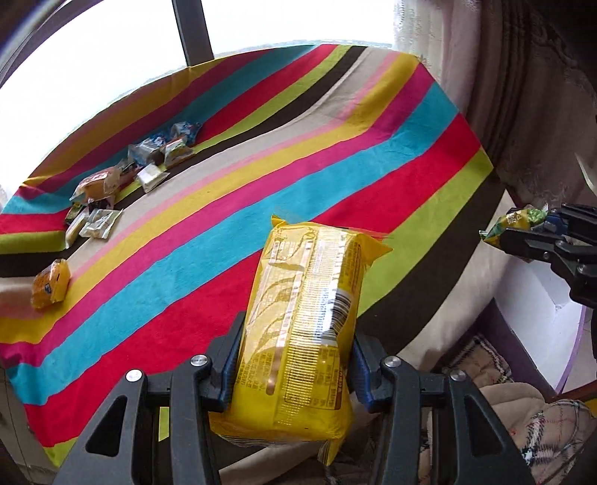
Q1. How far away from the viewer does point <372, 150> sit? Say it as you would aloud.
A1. Thirty-two centimetres

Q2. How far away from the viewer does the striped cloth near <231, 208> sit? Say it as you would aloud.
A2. Twenty-six centimetres

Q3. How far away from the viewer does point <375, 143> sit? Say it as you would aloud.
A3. Thirty-three centimetres

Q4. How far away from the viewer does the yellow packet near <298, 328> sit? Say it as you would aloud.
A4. Nine centimetres

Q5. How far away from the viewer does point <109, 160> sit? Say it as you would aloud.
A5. Thirty-five centimetres

